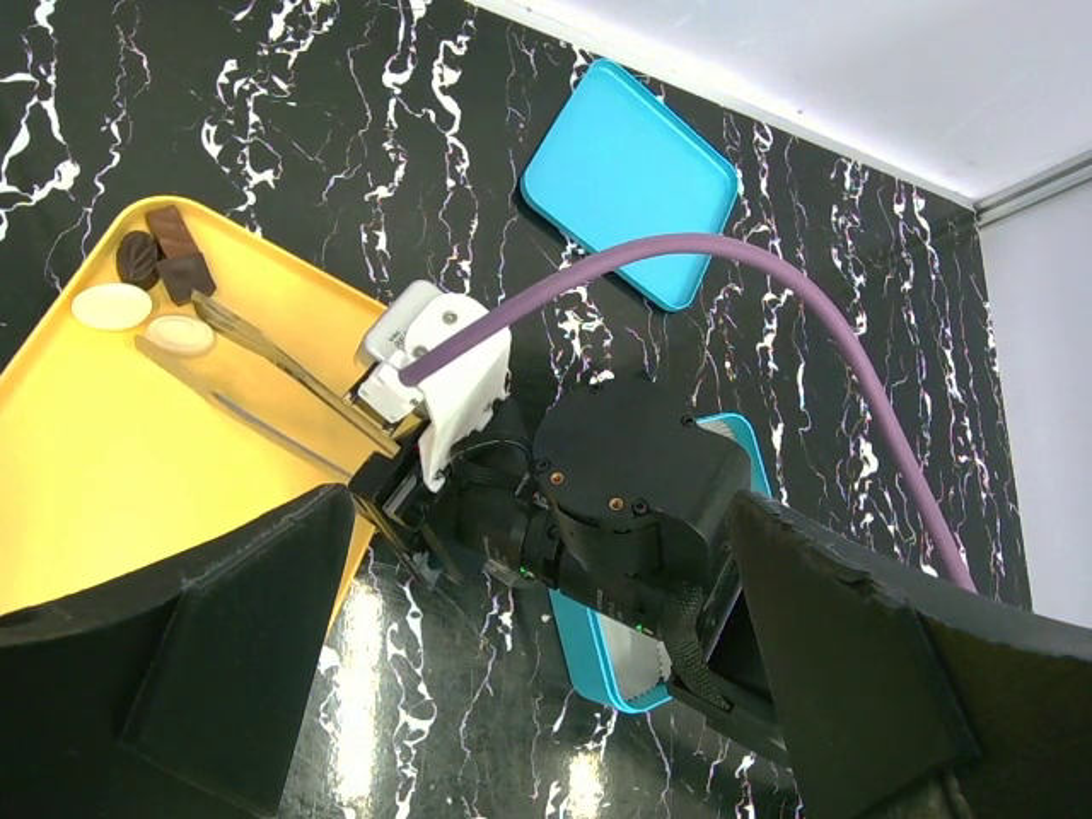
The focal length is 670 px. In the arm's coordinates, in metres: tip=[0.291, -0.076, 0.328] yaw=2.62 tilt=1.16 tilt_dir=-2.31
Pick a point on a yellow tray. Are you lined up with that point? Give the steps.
Yellow tray: at (123, 470)
Going straight down, the gripper lands at: (319, 551)
Error right in the image ≈ -0.114 m
Error up in the image ≈ 0.043 m
Image right, in the arm's axes = (cos(yaw), sin(yaw)) = (cos(2.62), sin(2.62)) = (-0.867, 0.498)
Image up, in the arm's axes = (-sin(yaw), cos(yaw)) = (-0.498, -0.867)
Move = error right × image right + error up × image up = -0.114 × (-0.867, 0.498) + 0.043 × (-0.498, -0.867) = (0.077, -0.094) m
New position = tip + move = (0.291, -0.076) + (0.077, -0.094) = (0.368, -0.170) m
Distance to move = √(0.077² + (-0.094)²) = 0.122 m
Lined up (within 0.02 m)? 0.122 ≥ 0.02, so no
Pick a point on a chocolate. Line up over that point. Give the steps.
Chocolate: at (139, 251)
Going straight down, the gripper lands at: (319, 551)
Error right in the image ≈ -0.124 m
Error up in the image ≈ 0.173 m
Image right, in the arm's axes = (cos(yaw), sin(yaw)) = (cos(2.62), sin(2.62)) = (-0.867, 0.498)
Image up, in the arm's axes = (-sin(yaw), cos(yaw)) = (-0.498, -0.867)
Move = error right × image right + error up × image up = -0.124 × (-0.867, 0.498) + 0.173 × (-0.498, -0.867) = (0.021, -0.212) m
New position = tip + move = (0.291, -0.076) + (0.021, -0.212) = (0.312, -0.288) m
Distance to move = √(0.021² + (-0.212)²) = 0.213 m
Lined up already (within 0.02 m)? 0.213 ≥ 0.02, so no
